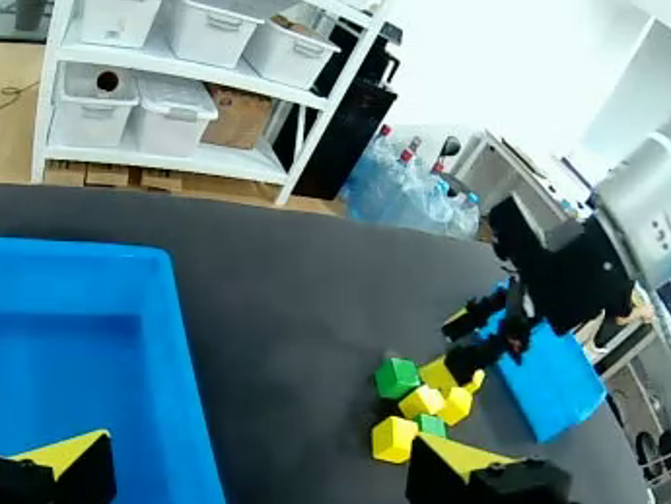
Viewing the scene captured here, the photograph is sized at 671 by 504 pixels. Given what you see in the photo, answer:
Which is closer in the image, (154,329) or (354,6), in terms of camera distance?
(154,329)

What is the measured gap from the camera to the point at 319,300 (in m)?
0.439

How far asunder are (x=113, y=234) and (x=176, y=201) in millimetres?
97

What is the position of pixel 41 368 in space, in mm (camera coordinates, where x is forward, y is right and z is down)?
(224, -203, 80)

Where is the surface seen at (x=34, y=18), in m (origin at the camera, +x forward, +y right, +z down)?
(1.847, -1.878, -1.650)

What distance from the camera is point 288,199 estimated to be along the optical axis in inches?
76.99

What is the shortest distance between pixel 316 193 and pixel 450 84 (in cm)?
128.7

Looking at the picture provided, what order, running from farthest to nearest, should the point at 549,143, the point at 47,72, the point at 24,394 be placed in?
the point at 549,143
the point at 47,72
the point at 24,394

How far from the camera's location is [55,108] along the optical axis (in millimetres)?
1163

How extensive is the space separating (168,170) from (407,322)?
142.2 centimetres

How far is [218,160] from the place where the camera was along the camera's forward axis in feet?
5.382

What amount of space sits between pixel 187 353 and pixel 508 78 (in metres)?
3.106

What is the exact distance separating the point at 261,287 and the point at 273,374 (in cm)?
10.1

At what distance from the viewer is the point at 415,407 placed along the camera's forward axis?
1.221 ft

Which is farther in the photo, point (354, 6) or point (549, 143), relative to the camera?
point (549, 143)

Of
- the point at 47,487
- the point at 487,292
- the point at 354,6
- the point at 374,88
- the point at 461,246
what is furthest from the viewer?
the point at 374,88

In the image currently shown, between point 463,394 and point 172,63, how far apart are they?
1.316 metres

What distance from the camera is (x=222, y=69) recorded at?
134.4 centimetres

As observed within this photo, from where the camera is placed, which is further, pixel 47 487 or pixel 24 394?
pixel 24 394

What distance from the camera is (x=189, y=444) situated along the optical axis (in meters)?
0.196

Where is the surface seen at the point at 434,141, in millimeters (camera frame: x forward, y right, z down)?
(2820, 728, -794)

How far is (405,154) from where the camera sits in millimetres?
2015

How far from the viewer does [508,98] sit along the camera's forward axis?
9.132ft
